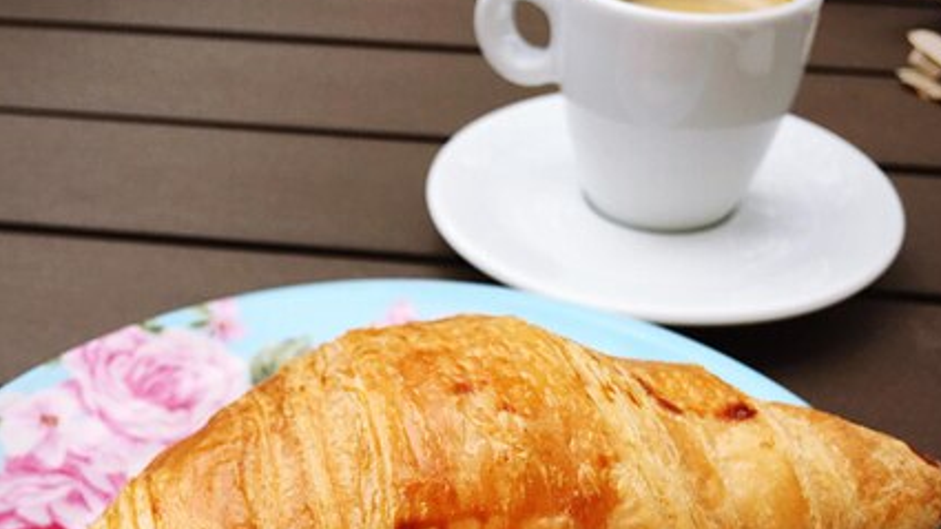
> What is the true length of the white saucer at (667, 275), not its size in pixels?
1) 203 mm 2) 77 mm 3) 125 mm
3
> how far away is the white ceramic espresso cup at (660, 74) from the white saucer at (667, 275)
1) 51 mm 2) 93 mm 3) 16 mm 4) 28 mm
1
